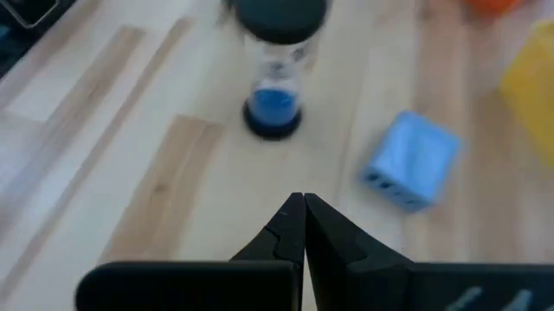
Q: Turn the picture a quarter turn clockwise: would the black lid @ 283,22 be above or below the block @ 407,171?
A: above
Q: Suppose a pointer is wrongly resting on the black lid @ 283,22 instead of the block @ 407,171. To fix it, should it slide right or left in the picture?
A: right
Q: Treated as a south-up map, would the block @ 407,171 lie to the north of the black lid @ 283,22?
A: yes
